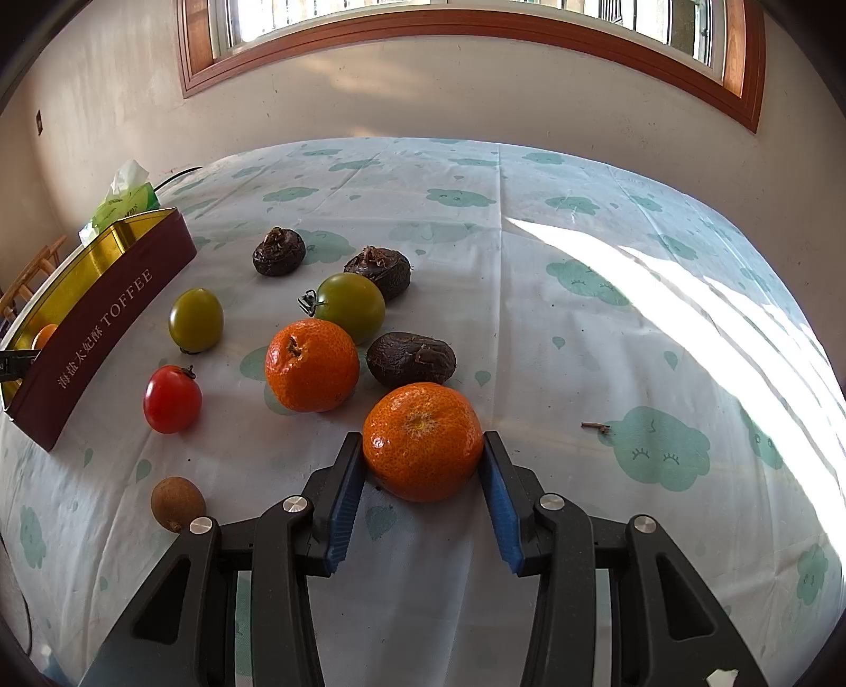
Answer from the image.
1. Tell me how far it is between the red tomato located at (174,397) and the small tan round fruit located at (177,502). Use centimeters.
About 5.0 centimeters apart.
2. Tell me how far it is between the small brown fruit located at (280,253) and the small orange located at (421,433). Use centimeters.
About 16.4 centimeters apart.
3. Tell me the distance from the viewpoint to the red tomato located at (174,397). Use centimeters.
It's roughly 11.8 centimeters from the lens.
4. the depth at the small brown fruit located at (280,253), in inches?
Close to 7.7 inches.
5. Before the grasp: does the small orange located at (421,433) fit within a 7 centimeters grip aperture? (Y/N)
Y
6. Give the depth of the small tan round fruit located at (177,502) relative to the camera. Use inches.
Looks like 3.6 inches.
